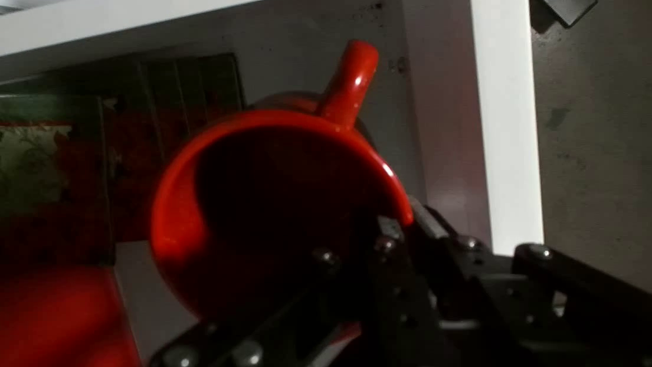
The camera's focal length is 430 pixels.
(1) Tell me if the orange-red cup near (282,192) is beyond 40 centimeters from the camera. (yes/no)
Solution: No
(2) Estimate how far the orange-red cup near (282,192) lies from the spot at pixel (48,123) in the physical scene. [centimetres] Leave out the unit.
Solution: 20.4
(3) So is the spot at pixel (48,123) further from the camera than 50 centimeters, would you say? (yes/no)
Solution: No
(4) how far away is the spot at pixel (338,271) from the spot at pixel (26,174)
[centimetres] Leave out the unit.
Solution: 29.5
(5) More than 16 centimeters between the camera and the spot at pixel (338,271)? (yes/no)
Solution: No
